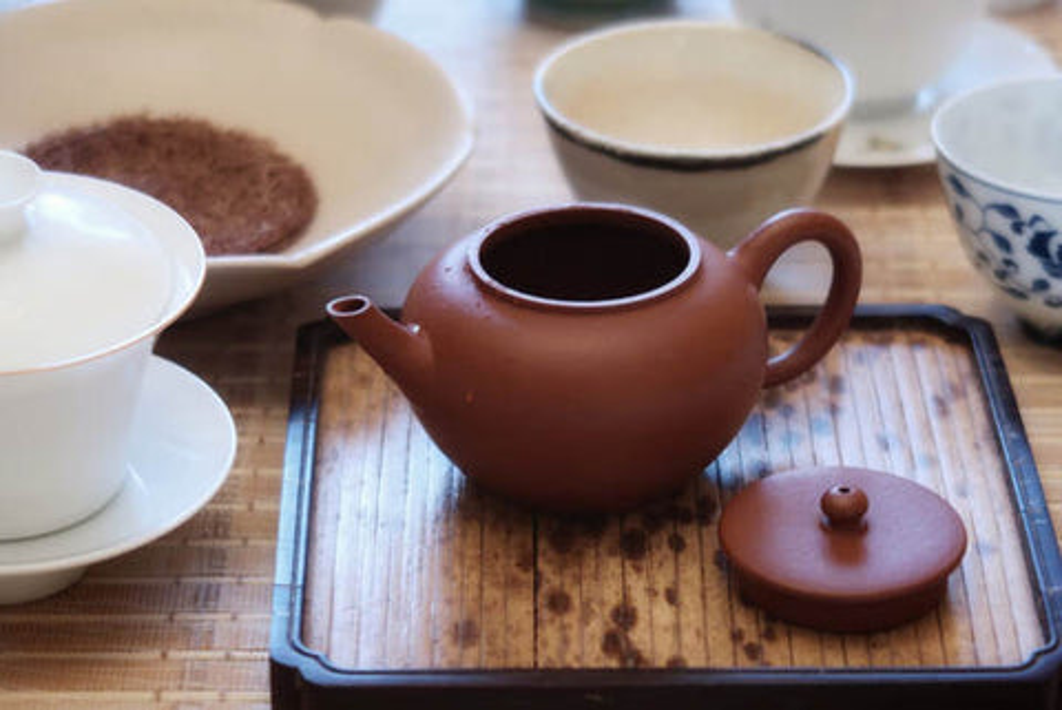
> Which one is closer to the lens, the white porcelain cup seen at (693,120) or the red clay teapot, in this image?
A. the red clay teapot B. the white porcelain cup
A
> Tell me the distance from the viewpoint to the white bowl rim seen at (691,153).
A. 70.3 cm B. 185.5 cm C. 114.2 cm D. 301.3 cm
A
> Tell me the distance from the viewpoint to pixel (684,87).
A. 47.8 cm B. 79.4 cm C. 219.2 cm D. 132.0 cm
B
